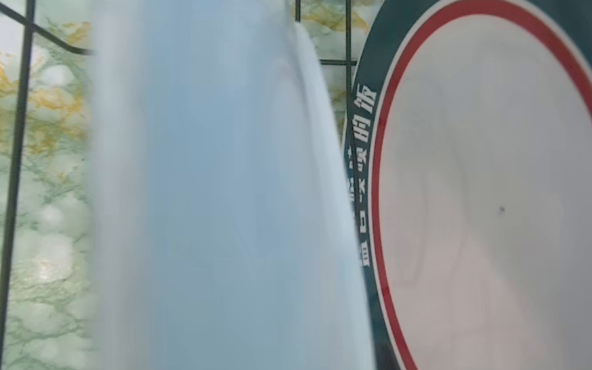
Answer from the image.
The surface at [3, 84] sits 0.232m from the camera.
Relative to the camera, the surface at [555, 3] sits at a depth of 0.097m.
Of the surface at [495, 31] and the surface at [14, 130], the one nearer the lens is the surface at [495, 31].
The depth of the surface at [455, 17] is 0.134m.
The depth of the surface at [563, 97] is 0.103m.
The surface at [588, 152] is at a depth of 0.099m.
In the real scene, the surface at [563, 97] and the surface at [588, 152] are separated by 0.013m, point to point.
